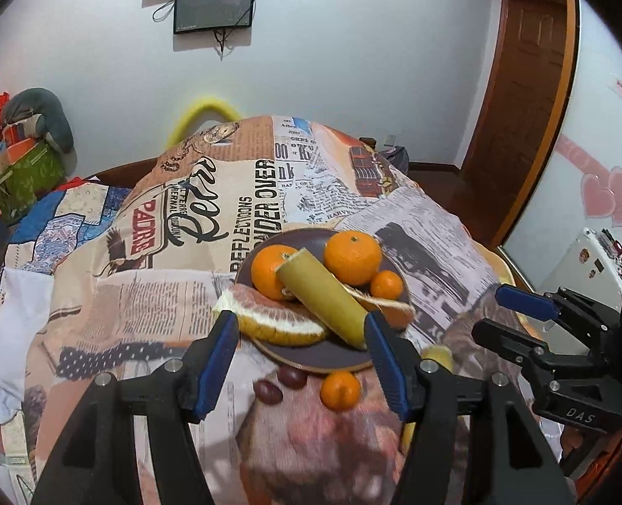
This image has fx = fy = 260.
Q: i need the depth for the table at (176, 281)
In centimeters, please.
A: 25.9
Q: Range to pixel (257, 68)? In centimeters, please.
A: 111.8
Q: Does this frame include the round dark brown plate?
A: Yes
